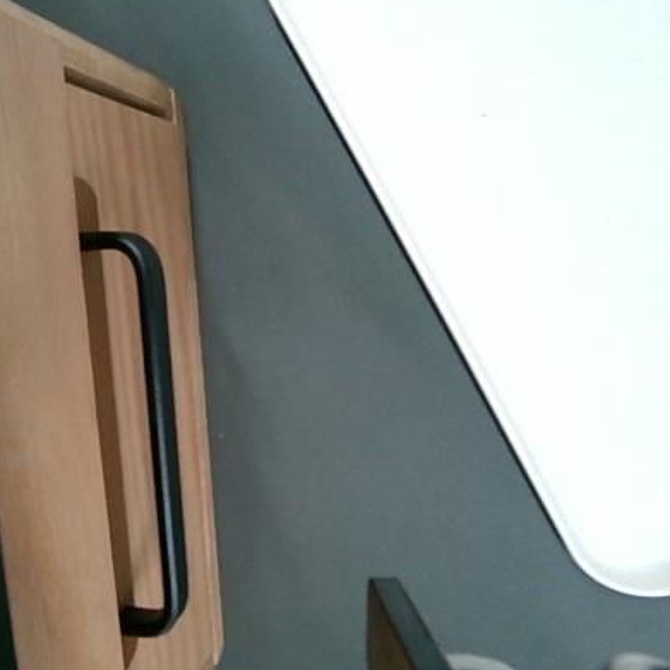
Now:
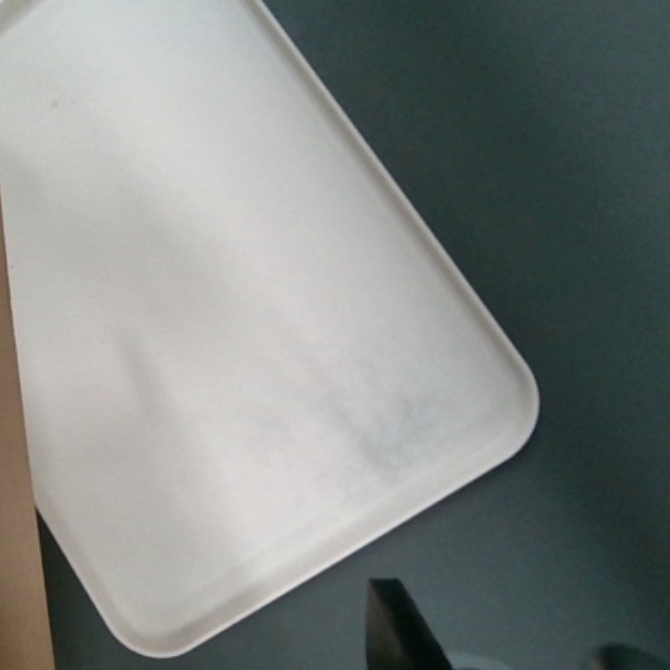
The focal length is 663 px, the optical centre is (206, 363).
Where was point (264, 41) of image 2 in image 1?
out of view
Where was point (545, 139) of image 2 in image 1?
out of view
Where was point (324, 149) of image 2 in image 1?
out of view
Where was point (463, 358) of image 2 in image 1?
out of view
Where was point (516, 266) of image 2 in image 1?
out of view
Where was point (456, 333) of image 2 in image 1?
out of view
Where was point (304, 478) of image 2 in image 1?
out of view
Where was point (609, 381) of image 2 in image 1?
out of view
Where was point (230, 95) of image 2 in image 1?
out of view
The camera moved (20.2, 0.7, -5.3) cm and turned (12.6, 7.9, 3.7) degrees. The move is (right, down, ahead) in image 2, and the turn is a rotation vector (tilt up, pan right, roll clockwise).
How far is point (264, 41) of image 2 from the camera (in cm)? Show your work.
Same point in image 1: out of view, so can't triangulate
Estimated depth ≈ 37.3 cm
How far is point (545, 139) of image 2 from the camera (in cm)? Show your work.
Same point in image 1: out of view, so can't triangulate
Estimated depth ≈ 34.2 cm
